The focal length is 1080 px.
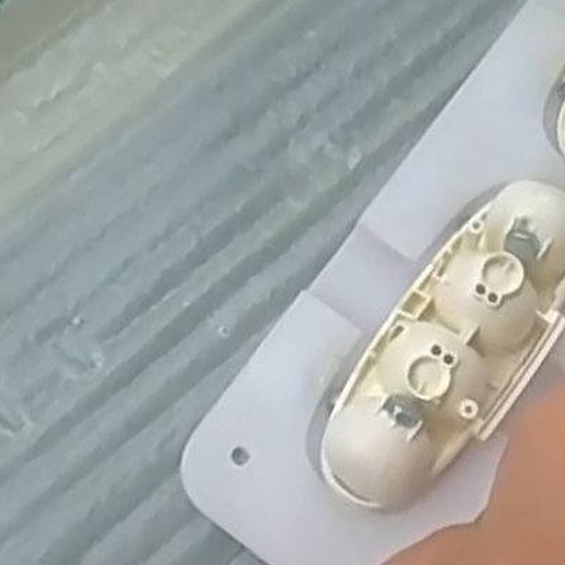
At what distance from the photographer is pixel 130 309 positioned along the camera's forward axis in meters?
0.214

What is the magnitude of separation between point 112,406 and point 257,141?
60 millimetres

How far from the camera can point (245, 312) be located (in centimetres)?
21.4

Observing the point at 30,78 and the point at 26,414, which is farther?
the point at 30,78

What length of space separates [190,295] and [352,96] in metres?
0.054

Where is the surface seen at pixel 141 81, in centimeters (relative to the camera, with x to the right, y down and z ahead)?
(-2.9, -4.2, 22.8)

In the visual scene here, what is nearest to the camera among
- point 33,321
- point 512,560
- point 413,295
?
point 512,560

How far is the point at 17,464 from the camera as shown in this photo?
0.206m

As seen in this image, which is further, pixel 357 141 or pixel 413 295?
pixel 357 141

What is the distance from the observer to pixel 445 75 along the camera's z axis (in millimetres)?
224

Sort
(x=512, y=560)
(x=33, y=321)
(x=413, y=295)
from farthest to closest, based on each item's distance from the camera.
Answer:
1. (x=33, y=321)
2. (x=413, y=295)
3. (x=512, y=560)

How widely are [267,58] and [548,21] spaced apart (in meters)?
0.060

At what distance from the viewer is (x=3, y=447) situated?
20.7cm

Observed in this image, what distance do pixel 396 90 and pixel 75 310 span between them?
7.9 cm

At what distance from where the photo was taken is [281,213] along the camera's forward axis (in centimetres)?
21.8

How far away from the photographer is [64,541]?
203 mm

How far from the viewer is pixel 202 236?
217 mm

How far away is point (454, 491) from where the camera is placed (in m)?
0.183

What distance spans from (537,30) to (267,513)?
104 mm

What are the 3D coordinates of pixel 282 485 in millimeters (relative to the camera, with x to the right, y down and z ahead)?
(0, 34, 185)

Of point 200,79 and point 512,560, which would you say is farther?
point 200,79

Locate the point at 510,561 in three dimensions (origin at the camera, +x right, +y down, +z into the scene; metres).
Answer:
(0.027, 0.033, 0.127)

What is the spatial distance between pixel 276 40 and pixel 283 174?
0.031m
